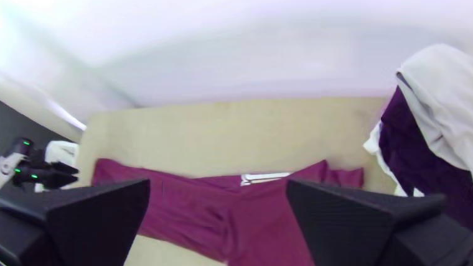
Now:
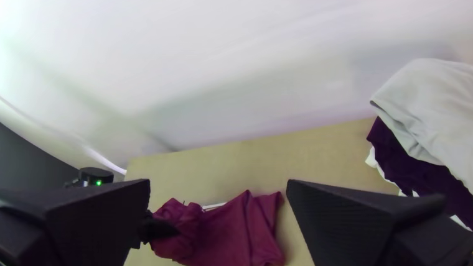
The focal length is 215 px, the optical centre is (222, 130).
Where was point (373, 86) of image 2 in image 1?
[375, 64]
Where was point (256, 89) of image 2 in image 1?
[241, 43]
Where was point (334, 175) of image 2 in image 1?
[324, 157]
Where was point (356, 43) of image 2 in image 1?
[368, 13]
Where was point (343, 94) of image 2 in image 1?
[340, 66]
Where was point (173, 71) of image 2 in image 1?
[145, 12]
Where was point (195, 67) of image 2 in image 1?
[173, 9]
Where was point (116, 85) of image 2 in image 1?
[79, 27]
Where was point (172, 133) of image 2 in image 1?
[137, 87]
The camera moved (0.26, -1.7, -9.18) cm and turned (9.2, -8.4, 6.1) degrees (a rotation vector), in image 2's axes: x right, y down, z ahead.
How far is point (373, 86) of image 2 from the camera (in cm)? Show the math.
Match in image 1: (375, 64)
Lens distortion: too large to triangulate
Depth by eye ≈ 43.8 cm
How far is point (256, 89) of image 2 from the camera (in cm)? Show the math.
Match in image 1: (241, 43)
Lens distortion: too large to triangulate
Depth by eye ≈ 55.0 cm
